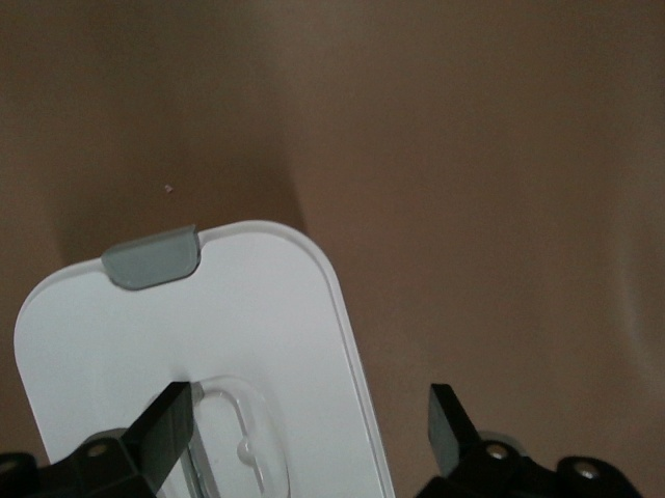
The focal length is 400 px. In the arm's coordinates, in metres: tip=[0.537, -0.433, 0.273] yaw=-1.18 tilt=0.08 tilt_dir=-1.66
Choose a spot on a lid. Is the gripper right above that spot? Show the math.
Lid: pixel (255, 326)
Going straight down, the gripper lands at: (309, 320)
Error right in the image ≈ -0.038 m
Error up in the image ≈ -0.003 m
Image right, in the arm's axes = (cos(yaw), sin(yaw)) = (cos(-1.18), sin(-1.18)) = (0.381, -0.925)
Image up, in the arm's axes = (-sin(yaw), cos(yaw)) = (0.925, 0.381)
Move = error right × image right + error up × image up = -0.038 × (0.381, -0.925) + (-0.003) × (0.925, 0.381) = (-0.017, 0.034) m
New position = tip + move = (0.537, -0.433) + (-0.017, 0.034) = (0.520, -0.399) m
Distance to move = √((-0.017)² + 0.034²) = 0.038 m
Lined up (within 0.02 m)? 0.038 ≥ 0.02, so no
